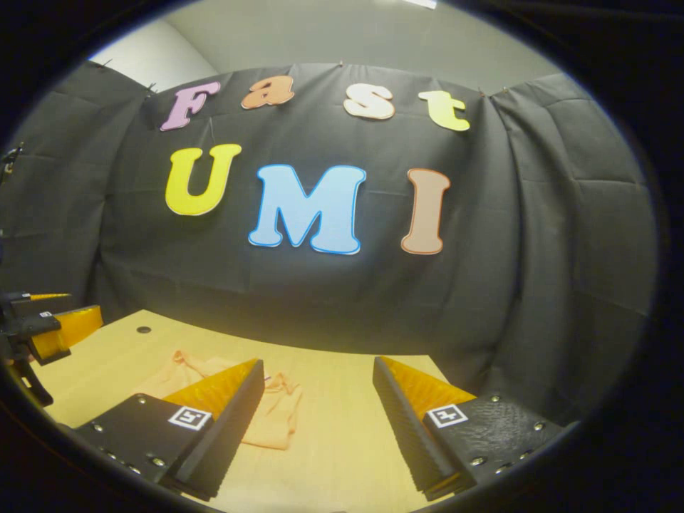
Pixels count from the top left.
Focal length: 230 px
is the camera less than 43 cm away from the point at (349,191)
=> no
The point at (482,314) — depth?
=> 69.2 cm
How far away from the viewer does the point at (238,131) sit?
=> 67.2 cm
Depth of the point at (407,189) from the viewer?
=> 68.3 cm
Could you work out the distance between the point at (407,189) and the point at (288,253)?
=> 44.3 cm
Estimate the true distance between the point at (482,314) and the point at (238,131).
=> 117.9 cm
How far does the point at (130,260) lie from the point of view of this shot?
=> 63.5 cm
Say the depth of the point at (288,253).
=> 67.5 cm
